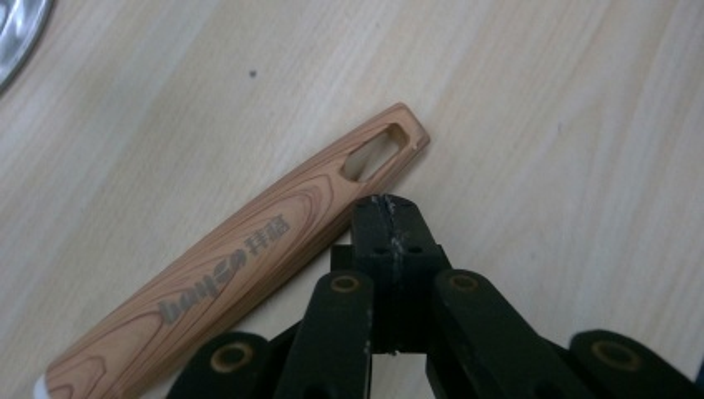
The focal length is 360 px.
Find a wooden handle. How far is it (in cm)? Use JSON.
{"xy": [253, 253], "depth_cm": 9.9}
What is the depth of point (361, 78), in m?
0.122
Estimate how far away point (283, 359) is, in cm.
6.1
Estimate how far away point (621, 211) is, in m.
0.119
